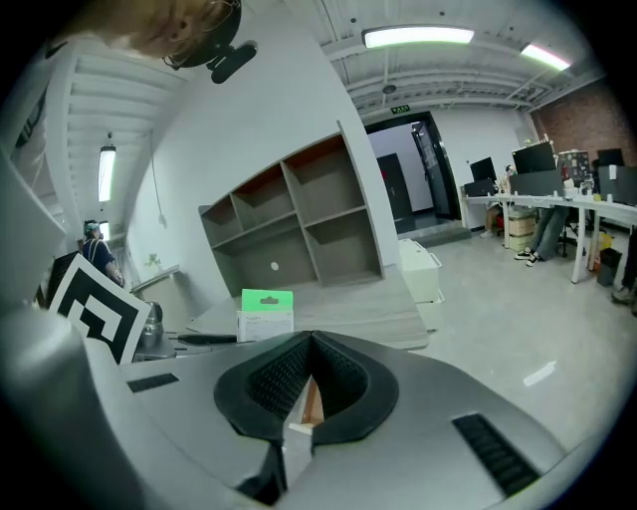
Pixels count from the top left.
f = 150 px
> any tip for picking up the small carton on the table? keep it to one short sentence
Grip it gently by its sides so the carton doesn't get crushed.
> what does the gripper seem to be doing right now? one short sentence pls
It seems to be holding or closing on a small pale item at a tabletop.
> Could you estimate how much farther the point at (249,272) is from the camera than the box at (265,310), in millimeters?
approx. 747 millimeters
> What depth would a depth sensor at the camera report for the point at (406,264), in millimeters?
approx. 968 millimeters
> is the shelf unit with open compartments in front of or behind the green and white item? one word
Behind
